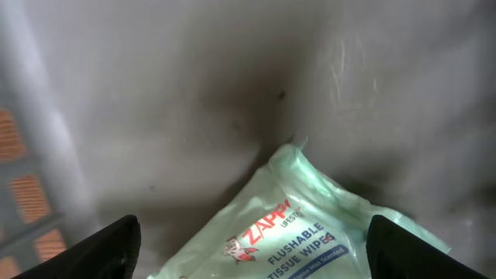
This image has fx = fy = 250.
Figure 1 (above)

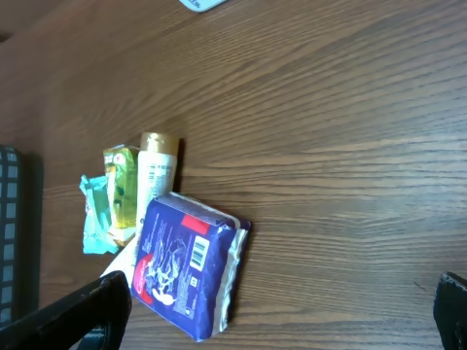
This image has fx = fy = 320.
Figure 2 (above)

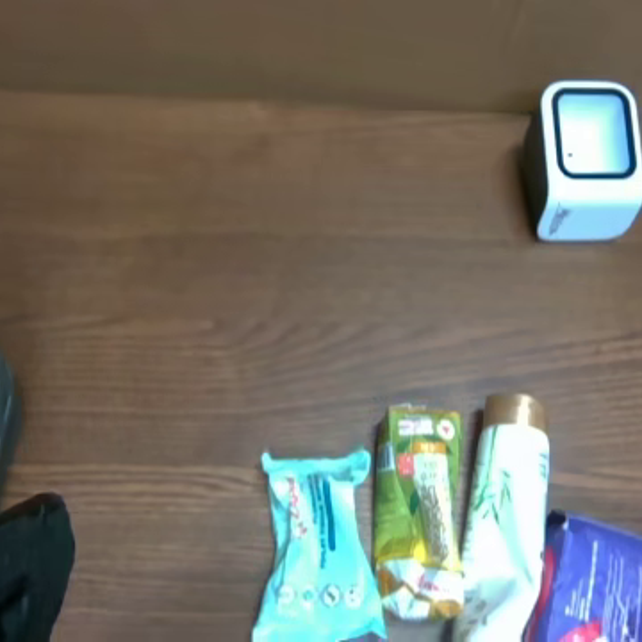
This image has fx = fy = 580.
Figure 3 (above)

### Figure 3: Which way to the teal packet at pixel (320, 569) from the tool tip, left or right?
Left.

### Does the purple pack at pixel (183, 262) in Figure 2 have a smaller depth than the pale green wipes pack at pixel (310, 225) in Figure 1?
No.

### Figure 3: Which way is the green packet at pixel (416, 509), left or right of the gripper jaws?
Right.

